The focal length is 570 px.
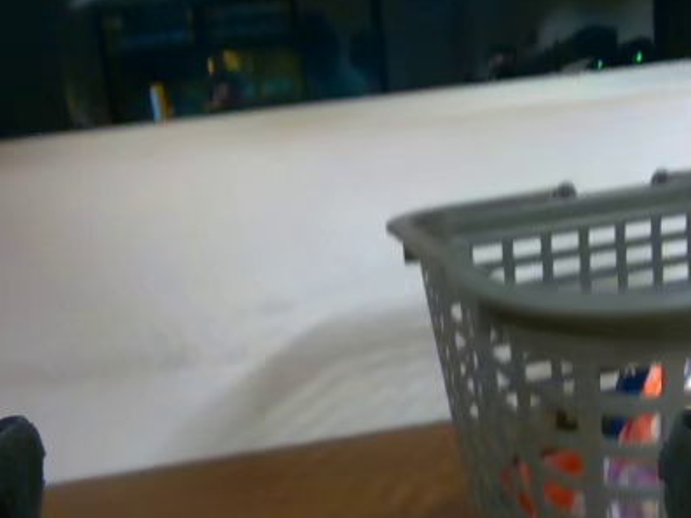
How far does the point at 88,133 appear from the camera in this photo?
0.604 m

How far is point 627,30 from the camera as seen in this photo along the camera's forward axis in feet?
2.115

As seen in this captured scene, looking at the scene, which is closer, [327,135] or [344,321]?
[327,135]

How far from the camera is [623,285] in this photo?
0.499 m

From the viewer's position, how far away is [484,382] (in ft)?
1.049

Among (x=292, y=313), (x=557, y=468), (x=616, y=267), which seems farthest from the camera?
(x=292, y=313)

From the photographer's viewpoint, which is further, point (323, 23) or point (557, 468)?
point (323, 23)

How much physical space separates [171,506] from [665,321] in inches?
21.31

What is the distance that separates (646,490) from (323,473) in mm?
421

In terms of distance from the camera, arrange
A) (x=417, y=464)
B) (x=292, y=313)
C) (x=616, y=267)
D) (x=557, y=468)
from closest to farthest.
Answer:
(x=557, y=468) < (x=616, y=267) < (x=417, y=464) < (x=292, y=313)

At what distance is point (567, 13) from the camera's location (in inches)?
25.09

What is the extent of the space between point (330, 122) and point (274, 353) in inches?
10.45

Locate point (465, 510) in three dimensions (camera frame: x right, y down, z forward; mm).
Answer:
(111, 233, 522)

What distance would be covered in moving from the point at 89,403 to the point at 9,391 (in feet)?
0.279

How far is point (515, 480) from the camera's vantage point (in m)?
0.314

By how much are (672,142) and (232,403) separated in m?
0.594

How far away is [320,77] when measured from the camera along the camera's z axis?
633 millimetres

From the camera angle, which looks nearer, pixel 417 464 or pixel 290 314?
pixel 417 464

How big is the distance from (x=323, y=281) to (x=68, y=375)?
30.0 cm

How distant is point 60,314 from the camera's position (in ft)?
2.067

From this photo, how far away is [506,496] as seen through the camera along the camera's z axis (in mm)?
342

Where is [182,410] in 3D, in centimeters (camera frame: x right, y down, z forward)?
(-18.5, 17.3, 66.2)

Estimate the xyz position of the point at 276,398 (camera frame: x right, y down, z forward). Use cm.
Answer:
(-7.9, 16.2, 66.6)
